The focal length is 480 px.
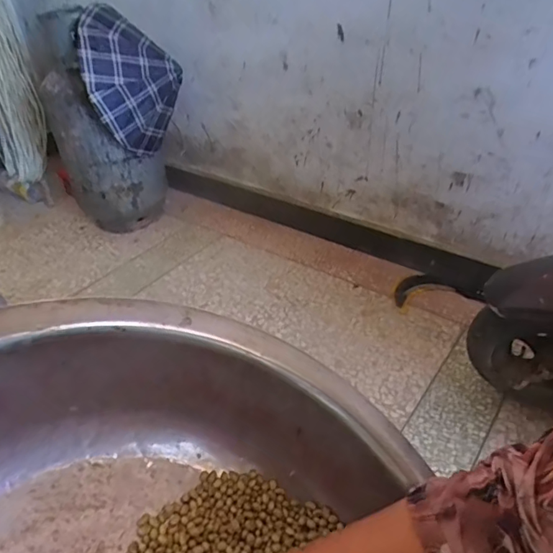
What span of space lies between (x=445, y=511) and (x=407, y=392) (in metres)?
0.75

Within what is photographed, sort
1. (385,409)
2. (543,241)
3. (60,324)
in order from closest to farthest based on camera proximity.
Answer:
(60,324) → (385,409) → (543,241)

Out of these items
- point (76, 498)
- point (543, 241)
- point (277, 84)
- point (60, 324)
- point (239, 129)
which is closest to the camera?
point (60, 324)

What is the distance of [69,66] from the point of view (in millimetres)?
1351

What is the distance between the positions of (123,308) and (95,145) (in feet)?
3.67

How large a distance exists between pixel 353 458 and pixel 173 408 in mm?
183

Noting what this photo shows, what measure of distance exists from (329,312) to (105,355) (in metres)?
0.91

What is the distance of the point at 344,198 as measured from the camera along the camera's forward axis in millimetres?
1402

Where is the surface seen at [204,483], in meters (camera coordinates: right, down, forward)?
(-0.073, 0.210, 0.490)

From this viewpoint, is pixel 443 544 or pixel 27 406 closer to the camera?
pixel 443 544

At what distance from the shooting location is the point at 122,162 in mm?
1454

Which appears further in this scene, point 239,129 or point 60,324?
point 239,129

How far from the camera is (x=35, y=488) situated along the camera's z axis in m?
0.43

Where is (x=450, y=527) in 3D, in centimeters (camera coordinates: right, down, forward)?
(13.0, 18.7, 35.4)

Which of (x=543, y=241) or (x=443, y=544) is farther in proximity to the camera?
(x=543, y=241)

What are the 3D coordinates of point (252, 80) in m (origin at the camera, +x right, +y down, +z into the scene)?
(-0.068, -0.559, 1.398)

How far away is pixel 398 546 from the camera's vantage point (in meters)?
0.35

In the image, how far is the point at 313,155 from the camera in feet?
4.55

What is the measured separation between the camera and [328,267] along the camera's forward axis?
4.719 ft

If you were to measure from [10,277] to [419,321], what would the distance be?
1.21 meters

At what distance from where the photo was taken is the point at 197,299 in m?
1.37

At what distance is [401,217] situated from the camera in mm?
1352

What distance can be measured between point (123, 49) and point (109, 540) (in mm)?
1204
